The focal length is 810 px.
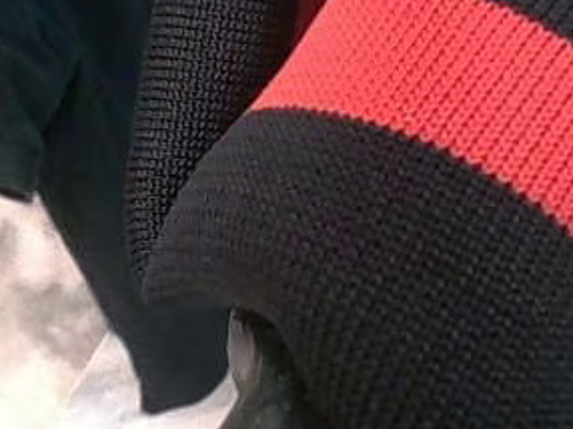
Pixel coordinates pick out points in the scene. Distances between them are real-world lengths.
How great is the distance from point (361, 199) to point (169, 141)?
0.158 ft

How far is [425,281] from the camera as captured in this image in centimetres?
5.7

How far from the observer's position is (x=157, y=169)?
10.4 centimetres

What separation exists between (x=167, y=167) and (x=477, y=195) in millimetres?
53

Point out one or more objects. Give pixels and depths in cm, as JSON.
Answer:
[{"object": "black red-striped garment", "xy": [483, 149], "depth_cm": 6.1}]

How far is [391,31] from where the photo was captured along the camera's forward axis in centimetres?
6.8

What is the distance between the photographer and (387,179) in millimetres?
60

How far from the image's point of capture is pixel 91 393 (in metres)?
0.921

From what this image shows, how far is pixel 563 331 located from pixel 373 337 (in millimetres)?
15

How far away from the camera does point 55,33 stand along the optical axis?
1.517 feet

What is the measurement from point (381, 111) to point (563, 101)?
0.014 metres

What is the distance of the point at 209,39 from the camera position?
0.102 meters

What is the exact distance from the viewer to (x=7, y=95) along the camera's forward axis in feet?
1.424

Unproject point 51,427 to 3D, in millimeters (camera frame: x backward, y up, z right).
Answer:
(-900, -239, -261)

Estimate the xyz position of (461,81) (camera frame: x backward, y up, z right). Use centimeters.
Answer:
(-6.4, 1.0, 1.4)
